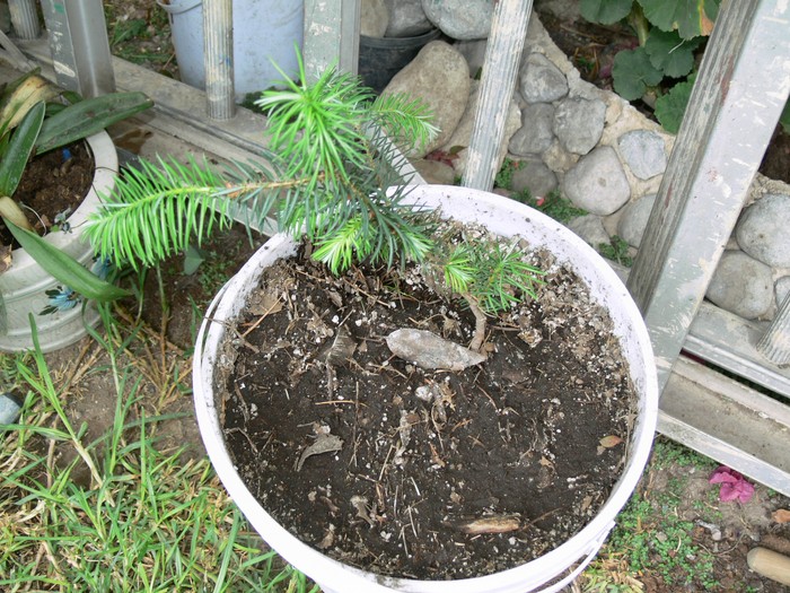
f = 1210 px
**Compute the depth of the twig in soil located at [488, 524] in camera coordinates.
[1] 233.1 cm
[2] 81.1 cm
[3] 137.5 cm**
2

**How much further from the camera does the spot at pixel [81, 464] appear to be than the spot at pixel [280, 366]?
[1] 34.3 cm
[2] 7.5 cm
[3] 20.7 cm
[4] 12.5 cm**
3

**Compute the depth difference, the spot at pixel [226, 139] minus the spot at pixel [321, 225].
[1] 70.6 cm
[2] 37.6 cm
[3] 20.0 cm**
2

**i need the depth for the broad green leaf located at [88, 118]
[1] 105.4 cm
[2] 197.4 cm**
1

